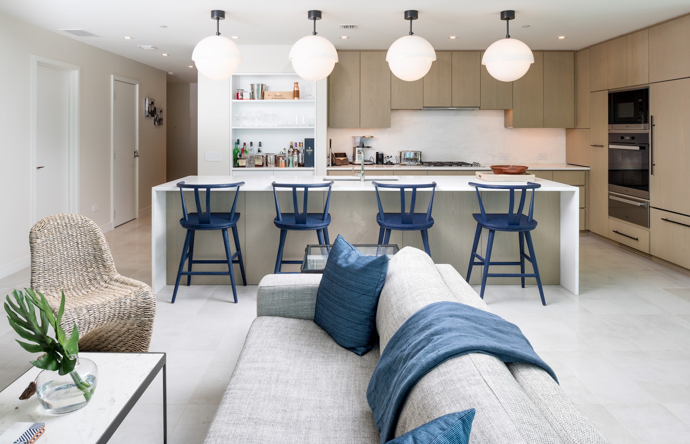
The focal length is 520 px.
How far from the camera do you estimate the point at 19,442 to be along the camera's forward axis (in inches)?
55.5

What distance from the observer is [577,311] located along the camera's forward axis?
12.2 ft

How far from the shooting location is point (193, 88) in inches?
395

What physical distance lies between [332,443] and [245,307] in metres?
2.50

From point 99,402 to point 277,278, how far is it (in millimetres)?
969

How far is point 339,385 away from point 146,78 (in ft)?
24.2

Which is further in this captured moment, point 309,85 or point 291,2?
point 309,85

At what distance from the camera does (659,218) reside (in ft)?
16.6

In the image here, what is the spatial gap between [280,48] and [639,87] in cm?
388

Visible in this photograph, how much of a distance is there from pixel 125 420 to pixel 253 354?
2.50 ft

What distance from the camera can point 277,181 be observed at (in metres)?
4.05

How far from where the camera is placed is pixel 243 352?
1.94 meters

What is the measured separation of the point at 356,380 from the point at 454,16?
3836 millimetres

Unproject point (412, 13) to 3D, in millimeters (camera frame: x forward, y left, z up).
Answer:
(4438, -568, 1769)

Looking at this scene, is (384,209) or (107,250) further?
(384,209)

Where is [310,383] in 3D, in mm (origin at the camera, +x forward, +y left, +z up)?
(1722, 114, -530)

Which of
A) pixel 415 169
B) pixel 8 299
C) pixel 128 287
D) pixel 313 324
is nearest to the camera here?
pixel 8 299

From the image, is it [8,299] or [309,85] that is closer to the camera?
[8,299]

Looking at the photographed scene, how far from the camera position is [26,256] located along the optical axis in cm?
507

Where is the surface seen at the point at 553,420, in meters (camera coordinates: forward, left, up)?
(0.94, -0.37, -0.36)

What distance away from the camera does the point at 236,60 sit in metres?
4.06

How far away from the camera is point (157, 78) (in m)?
8.38

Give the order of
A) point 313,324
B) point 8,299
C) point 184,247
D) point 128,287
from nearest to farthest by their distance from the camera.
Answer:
point 8,299
point 313,324
point 128,287
point 184,247
